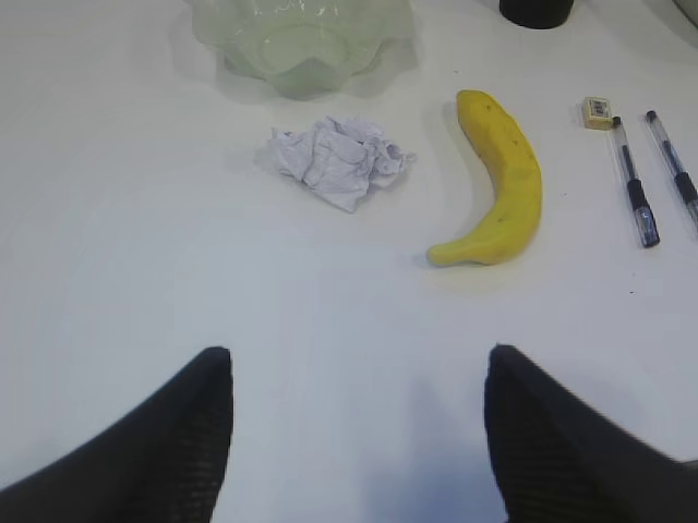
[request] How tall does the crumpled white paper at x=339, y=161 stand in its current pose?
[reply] around 4.5 cm
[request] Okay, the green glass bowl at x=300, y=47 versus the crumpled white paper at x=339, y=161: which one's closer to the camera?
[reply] the crumpled white paper
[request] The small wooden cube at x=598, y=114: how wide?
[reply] around 2.4 cm
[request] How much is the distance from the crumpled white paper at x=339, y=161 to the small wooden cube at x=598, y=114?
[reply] around 25.2 cm
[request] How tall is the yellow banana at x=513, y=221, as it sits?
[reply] around 4.0 cm
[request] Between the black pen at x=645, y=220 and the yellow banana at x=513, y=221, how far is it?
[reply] around 12.4 cm
